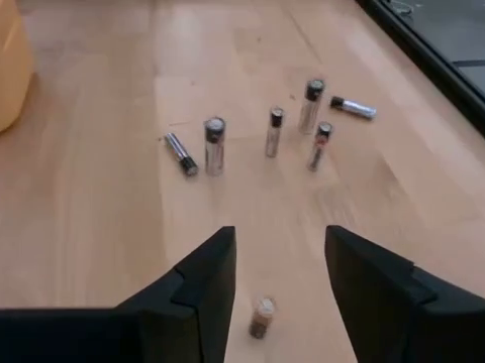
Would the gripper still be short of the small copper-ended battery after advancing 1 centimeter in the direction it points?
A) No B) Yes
B)

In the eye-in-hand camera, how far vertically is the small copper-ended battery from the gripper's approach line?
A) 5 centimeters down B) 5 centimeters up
A)

